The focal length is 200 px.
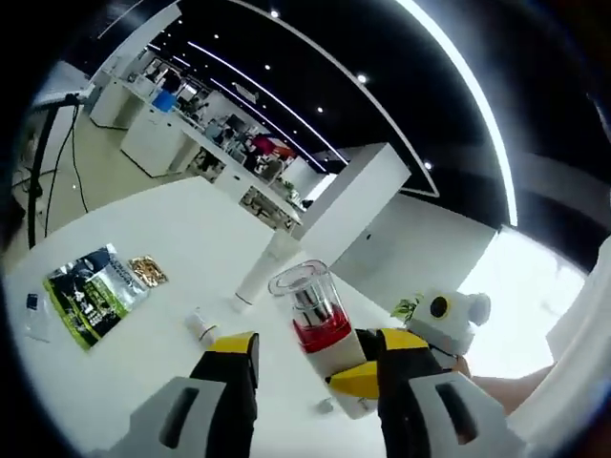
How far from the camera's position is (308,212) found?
320.0cm

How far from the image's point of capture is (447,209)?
281.4 centimetres

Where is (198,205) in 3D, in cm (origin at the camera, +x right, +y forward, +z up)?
(-40.9, 61.5, 12.6)

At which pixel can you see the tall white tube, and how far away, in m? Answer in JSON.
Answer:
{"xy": [263, 275], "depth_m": 0.358}

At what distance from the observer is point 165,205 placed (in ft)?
1.453

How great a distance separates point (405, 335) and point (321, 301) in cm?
5.4

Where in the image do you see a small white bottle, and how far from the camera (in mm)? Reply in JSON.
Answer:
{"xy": [201, 324], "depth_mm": 242}

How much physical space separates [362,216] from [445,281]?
1.560 metres

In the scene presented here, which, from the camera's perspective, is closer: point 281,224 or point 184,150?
point 184,150

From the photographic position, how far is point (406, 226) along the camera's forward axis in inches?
129.54

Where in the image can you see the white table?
[143,334]

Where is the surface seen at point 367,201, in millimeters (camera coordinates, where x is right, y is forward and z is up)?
(786, 2922, 596)

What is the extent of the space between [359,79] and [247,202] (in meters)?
2.795

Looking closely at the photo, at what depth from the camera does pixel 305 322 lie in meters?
0.119

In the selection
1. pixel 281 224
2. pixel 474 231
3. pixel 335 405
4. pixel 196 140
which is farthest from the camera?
pixel 281 224

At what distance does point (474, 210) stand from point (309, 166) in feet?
12.806

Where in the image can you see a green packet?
[84,296]

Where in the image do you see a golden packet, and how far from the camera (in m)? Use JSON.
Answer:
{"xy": [146, 271], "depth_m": 0.245}

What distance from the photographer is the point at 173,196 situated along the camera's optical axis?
0.513 metres

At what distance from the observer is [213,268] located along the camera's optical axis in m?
0.418

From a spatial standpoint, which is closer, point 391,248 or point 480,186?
point 480,186

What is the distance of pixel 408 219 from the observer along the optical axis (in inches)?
131.82
